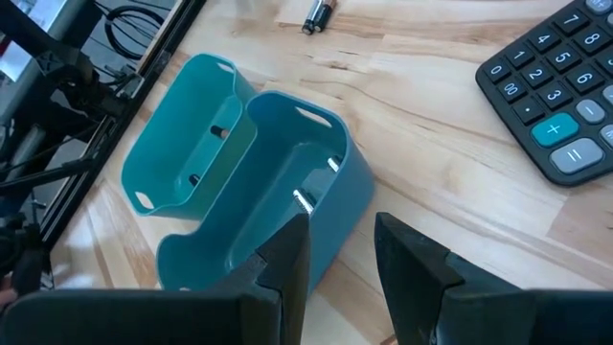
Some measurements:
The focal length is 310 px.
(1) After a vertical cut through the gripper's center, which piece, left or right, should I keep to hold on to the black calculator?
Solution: right
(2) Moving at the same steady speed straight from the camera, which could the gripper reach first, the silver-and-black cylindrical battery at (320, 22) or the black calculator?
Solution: the black calculator
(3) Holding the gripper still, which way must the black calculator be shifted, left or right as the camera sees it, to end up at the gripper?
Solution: left
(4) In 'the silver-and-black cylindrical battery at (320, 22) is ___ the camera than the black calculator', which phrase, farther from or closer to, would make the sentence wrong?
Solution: closer to
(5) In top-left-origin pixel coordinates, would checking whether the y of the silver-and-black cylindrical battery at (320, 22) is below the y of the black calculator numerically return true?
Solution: yes
